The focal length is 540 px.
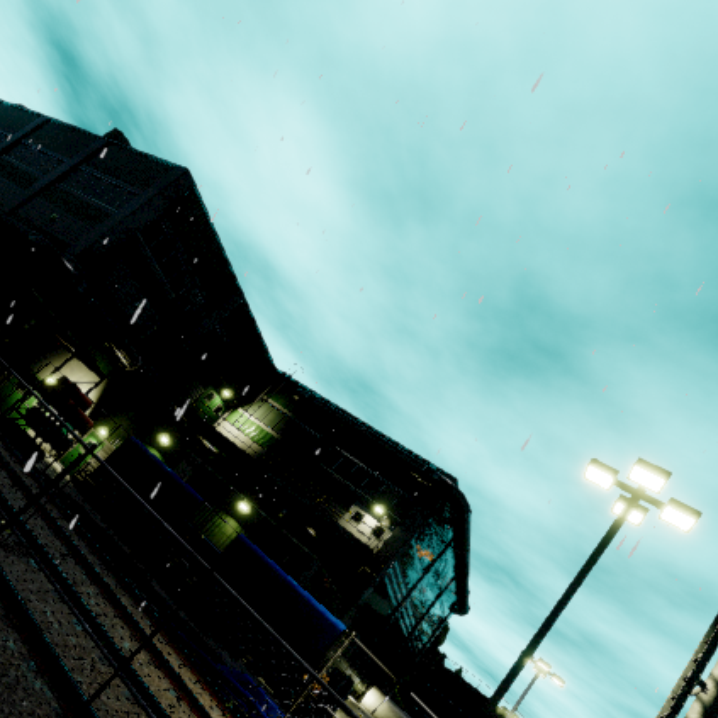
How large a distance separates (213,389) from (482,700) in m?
50.3

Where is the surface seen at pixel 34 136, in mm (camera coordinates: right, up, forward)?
(-21612, 14449, 36008)

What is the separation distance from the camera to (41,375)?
86.7ft

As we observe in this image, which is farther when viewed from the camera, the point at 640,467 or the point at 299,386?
the point at 299,386

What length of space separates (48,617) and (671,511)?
12708 mm

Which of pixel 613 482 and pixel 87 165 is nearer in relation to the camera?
pixel 613 482

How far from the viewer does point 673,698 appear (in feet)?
35.5

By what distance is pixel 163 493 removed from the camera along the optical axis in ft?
51.4

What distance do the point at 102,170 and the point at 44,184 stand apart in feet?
11.5

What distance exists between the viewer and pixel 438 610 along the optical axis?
4635cm

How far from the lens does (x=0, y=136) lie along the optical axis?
37577 mm

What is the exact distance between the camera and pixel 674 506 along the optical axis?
41.1 ft

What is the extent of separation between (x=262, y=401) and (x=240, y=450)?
20.6 ft

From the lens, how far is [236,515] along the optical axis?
79.3ft

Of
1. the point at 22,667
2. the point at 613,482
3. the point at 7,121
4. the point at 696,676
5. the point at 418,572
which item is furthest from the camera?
the point at 7,121

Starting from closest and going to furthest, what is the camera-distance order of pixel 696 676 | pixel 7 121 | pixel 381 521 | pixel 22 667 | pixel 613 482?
pixel 22 667 → pixel 696 676 → pixel 613 482 → pixel 381 521 → pixel 7 121

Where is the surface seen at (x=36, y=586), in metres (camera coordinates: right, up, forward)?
(-4.78, -3.37, 7.21)

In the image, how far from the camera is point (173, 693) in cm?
833

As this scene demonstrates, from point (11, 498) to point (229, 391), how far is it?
27237 mm

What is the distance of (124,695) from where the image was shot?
6428 millimetres

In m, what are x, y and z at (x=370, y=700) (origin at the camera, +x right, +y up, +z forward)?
(0.78, -24.39, 36.10)

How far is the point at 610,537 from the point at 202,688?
31.3 ft

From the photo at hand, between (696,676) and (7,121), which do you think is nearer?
(696,676)
